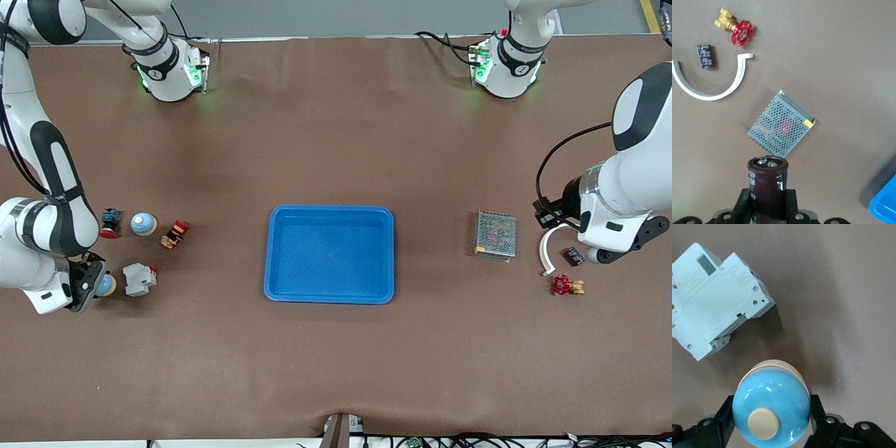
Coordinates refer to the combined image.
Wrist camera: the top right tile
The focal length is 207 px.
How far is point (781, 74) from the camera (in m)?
0.440
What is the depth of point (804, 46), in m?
0.416
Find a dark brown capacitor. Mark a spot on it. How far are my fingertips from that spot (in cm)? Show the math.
Where the fingertips would meet: pixel (768, 207), depth ≈ 16.4 cm
Dark brown capacitor: pixel (768, 183), depth ≈ 13.8 cm
Ahead = object depth − fingertip depth = 13.8 − 16.4 = -2.6 cm
Right of the fingertips ≈ 0.2 cm
Down from the fingertips ≈ -2.6 cm
Distance = √(ahead² + right² + down²) = √((-2.6)² + 0.2² + (-2.6)²) = 3.7 cm
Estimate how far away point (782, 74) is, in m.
0.440
